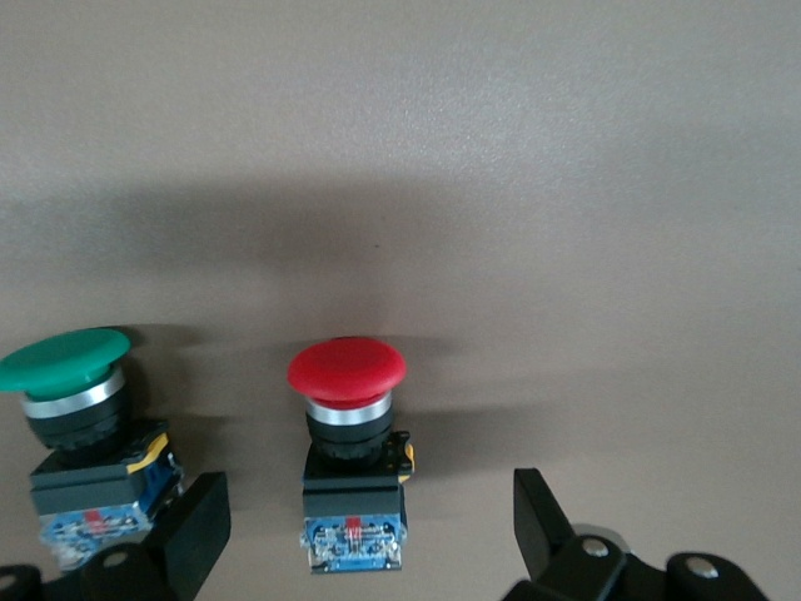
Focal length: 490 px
If the frame were rotated by two half-turns, where would the red button at (343, 372) sit relative to the green-capped button at (59, 366), left or right?
Answer:
Right.
In Hebrew reading order, which of the green-capped button at (59, 366) or the red button at (343, 372) would be read last?
Answer:
The green-capped button.
